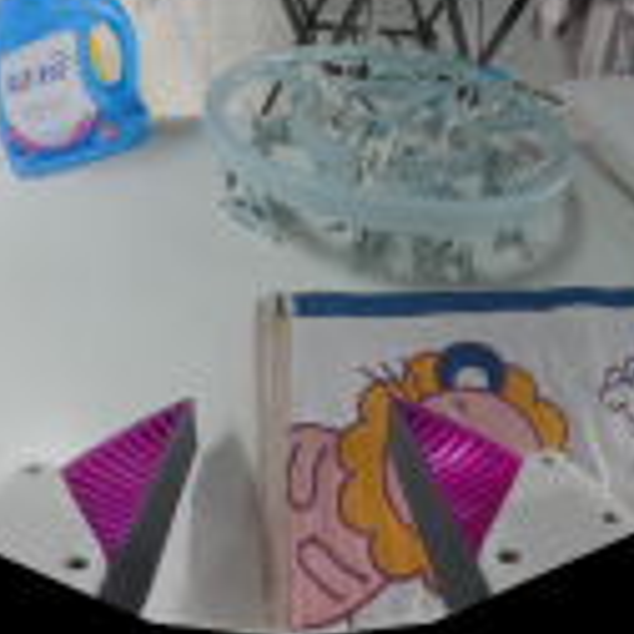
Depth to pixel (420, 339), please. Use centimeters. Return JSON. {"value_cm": 26.0}
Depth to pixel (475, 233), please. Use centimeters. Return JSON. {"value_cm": 25.1}
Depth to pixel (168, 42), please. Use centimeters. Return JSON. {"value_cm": 126.3}
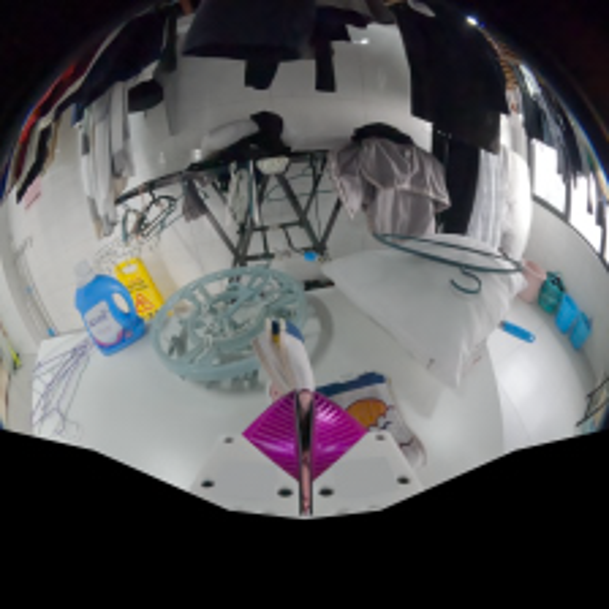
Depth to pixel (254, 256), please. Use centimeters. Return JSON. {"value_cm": 110.2}
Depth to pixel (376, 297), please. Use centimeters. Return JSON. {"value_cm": 39.9}
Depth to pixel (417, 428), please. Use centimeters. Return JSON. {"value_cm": 28.9}
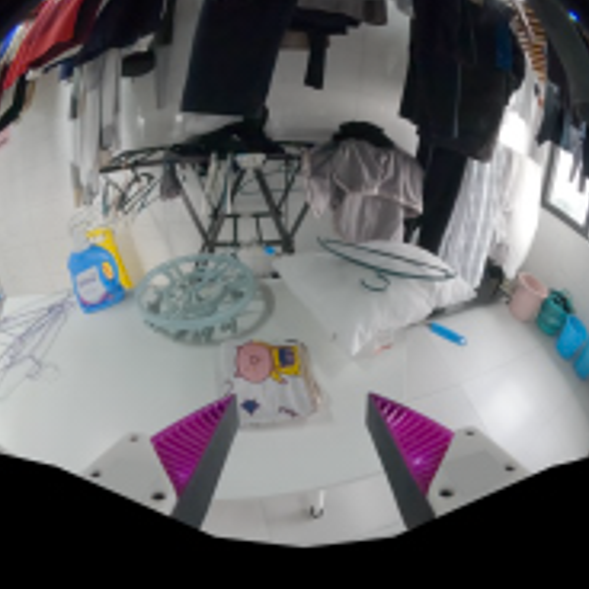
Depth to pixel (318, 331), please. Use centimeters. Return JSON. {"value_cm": 68.0}
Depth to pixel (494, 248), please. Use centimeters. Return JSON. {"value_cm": 198.7}
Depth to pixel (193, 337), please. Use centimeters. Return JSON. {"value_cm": 62.7}
